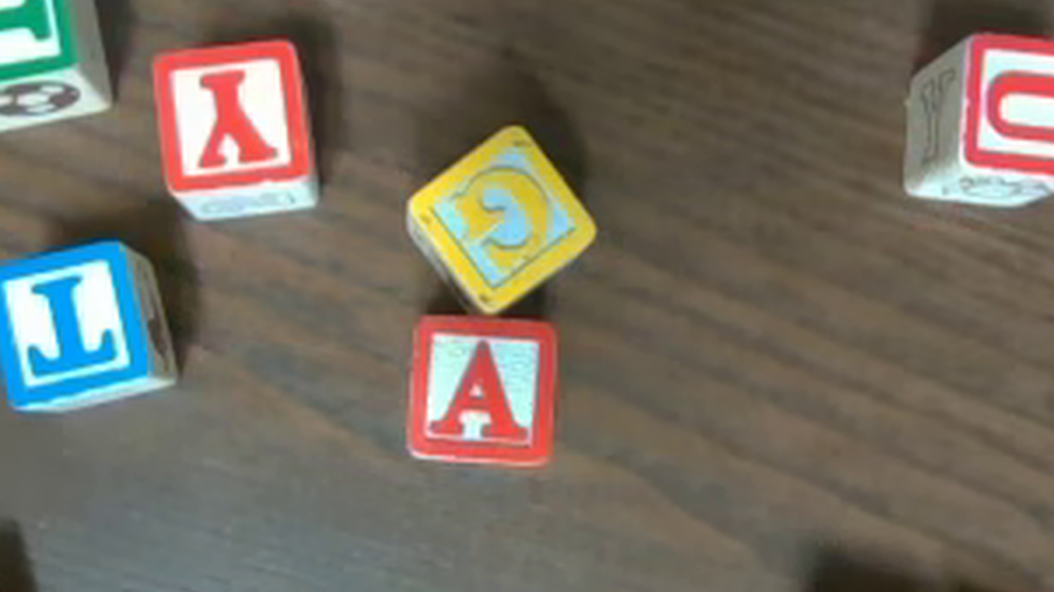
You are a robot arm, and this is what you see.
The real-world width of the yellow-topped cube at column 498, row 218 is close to 3.2 cm.
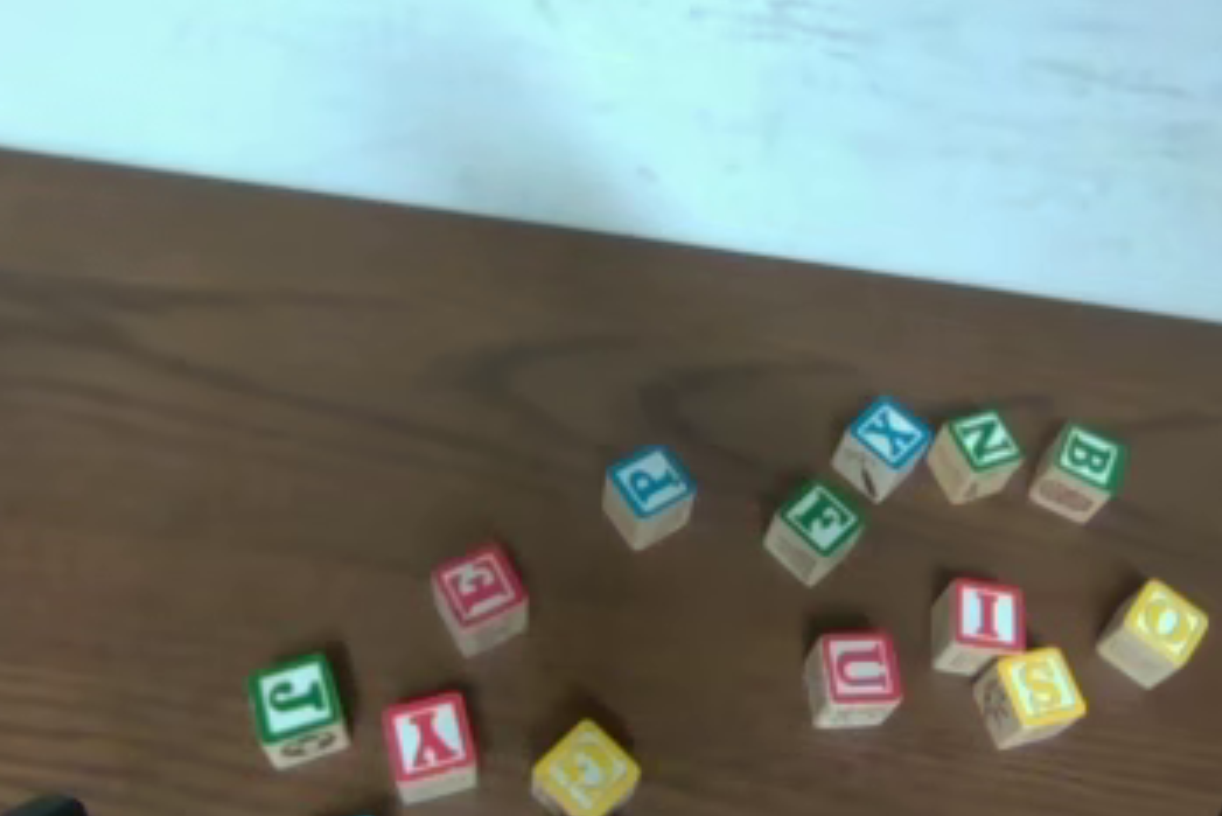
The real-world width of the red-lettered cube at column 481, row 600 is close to 3.3 cm.
